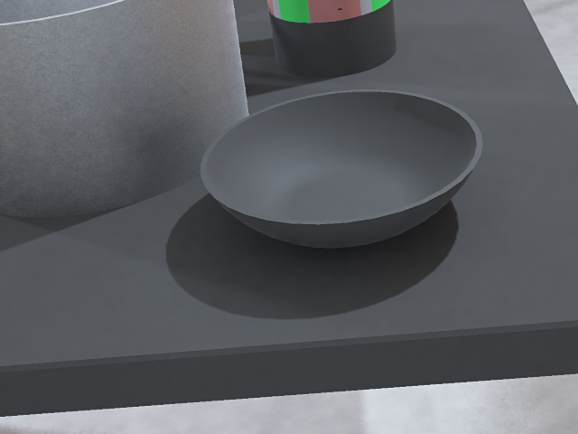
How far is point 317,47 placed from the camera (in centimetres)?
65.5

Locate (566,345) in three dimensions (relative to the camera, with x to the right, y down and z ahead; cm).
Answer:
(12.0, 5.5, 41.6)

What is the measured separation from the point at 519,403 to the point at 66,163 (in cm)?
93.7

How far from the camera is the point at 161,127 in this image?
53.6 centimetres

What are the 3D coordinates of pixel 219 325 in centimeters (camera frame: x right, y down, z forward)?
(-3.2, 4.9, 44.1)

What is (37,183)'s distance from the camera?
1.758 feet

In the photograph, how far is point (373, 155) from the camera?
0.54 metres

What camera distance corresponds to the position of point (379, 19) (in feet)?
2.16

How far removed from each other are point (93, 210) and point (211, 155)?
0.08 metres

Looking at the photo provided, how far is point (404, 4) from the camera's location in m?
0.77

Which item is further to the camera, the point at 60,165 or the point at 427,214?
the point at 60,165

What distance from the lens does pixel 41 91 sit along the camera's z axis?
0.51 m

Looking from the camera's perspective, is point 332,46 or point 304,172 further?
point 332,46

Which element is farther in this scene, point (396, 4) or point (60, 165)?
point (396, 4)

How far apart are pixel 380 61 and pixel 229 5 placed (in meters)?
0.14

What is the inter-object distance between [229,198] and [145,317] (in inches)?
3.14

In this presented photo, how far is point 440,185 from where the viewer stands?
498 mm
